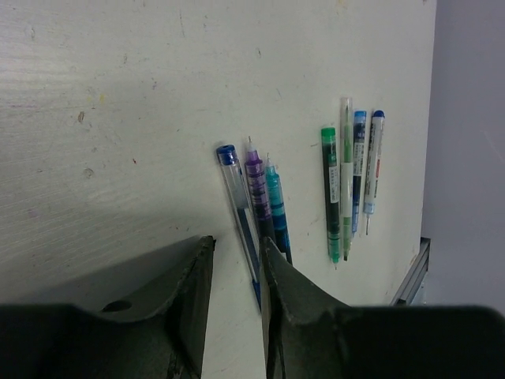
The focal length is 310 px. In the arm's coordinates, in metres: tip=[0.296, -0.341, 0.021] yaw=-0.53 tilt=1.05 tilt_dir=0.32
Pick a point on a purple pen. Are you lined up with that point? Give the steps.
Purple pen: pixel (255, 169)
Where the gripper would land if lowered vertically: (218, 237)
Error right in the picture ≈ 0.021 m
Error up in the picture ≈ 0.034 m
Picture right, in the arm's axes = (cos(yaw), sin(yaw)) = (cos(-0.53), sin(-0.53)) = (0.863, -0.506)
Picture up, in the arm's axes = (-sin(yaw), cos(yaw)) = (0.506, 0.863)
Move = error right · picture right + error up · picture up = 0.021 · (0.863, -0.506) + 0.034 · (0.506, 0.863) = (0.035, 0.019) m
New position = tip + move = (0.296, -0.341) + (0.035, 0.019) = (0.331, -0.322) m
Distance to move = √(0.035² + 0.019²) = 0.040 m
Lined up (within 0.02 m)? 0.040 ≥ 0.02, so no
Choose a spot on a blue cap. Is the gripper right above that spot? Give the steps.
Blue cap: pixel (226, 153)
Where the gripper would land if lowered vertically: (218, 237)
Error right in the picture ≈ -0.001 m
Error up in the picture ≈ 0.043 m
Picture right, in the arm's axes = (cos(yaw), sin(yaw)) = (cos(-0.53), sin(-0.53)) = (0.863, -0.506)
Picture up, in the arm's axes = (-sin(yaw), cos(yaw)) = (0.506, 0.863)
Move = error right · picture right + error up · picture up = -0.001 · (0.863, -0.506) + 0.043 · (0.506, 0.863) = (0.021, 0.038) m
New position = tip + move = (0.296, -0.341) + (0.021, 0.038) = (0.317, -0.303) m
Distance to move = √(0.021² + 0.038²) = 0.043 m
Lined up (within 0.02 m)? 0.043 ≥ 0.02, so no
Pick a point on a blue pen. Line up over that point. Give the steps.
Blue pen: pixel (360, 114)
Where the gripper would land if lowered vertically: (218, 237)
Error right in the picture ≈ 0.167 m
Error up in the picture ≈ 0.076 m
Picture right, in the arm's axes = (cos(yaw), sin(yaw)) = (cos(-0.53), sin(-0.53)) = (0.863, -0.506)
Picture up, in the arm's axes = (-sin(yaw), cos(yaw)) = (0.506, 0.863)
Move = error right · picture right + error up · picture up = 0.167 · (0.863, -0.506) + 0.076 · (0.506, 0.863) = (0.183, -0.019) m
New position = tip + move = (0.296, -0.341) + (0.183, -0.019) = (0.479, -0.360) m
Distance to move = √(0.183² + (-0.019)²) = 0.184 m
Lined up before the move (within 0.02 m)? 0.184 ≥ 0.02, so no
